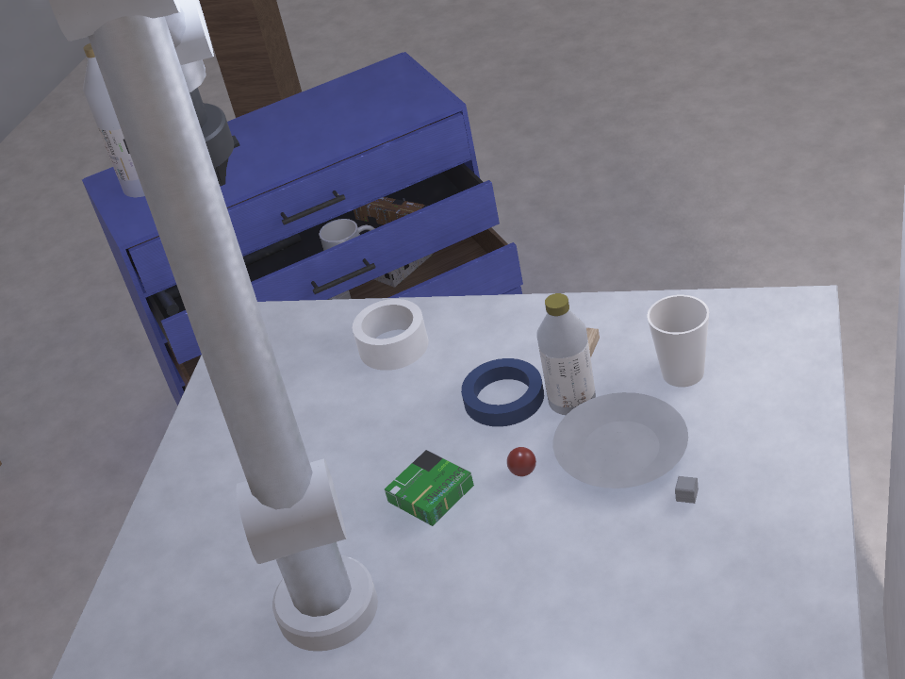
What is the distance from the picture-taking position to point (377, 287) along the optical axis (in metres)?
2.872

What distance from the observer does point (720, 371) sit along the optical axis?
1.780m

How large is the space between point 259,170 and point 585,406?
1.136 metres

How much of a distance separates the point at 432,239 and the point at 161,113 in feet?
5.001

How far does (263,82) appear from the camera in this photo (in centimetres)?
340.2

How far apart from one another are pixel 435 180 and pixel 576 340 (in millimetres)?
1306

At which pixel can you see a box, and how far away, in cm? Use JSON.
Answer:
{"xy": [429, 488], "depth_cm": 167.2}

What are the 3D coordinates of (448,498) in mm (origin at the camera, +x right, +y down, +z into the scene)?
(-5, 198, 1662)

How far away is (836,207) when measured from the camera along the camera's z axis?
3218 millimetres

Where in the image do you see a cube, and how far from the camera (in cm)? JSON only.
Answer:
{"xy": [686, 489], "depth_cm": 159.9}

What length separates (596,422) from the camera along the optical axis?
5.697 feet

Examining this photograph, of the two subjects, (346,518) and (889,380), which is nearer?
(346,518)

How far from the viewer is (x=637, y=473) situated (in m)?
1.655

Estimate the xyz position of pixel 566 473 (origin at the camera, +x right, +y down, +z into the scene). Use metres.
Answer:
(0.144, 0.170, 1.686)

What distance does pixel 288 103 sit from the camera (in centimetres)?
282.9

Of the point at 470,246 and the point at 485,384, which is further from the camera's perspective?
the point at 470,246

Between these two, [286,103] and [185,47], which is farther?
[286,103]

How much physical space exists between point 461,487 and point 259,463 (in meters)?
0.357

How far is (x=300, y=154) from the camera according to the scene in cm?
266.0
